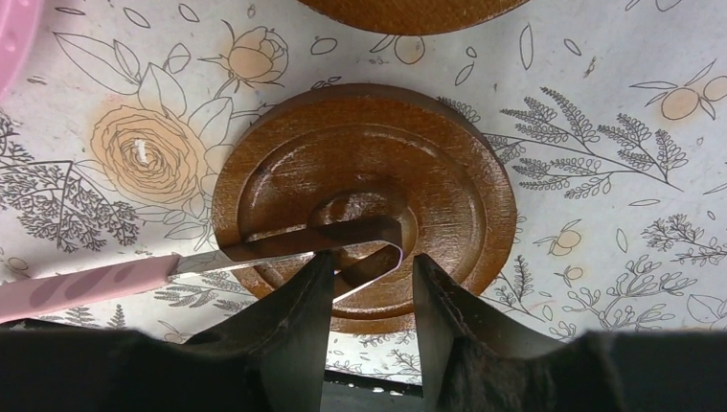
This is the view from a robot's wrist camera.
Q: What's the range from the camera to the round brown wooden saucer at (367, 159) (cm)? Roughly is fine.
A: 14 centimeters
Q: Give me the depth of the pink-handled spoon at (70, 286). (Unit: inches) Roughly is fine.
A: 6 inches
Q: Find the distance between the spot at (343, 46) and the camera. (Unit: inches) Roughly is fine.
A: 5 inches
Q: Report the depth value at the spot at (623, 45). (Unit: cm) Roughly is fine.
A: 12 centimeters
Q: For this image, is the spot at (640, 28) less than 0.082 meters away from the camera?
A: no
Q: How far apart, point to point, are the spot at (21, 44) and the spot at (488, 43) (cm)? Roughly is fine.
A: 12 centimeters
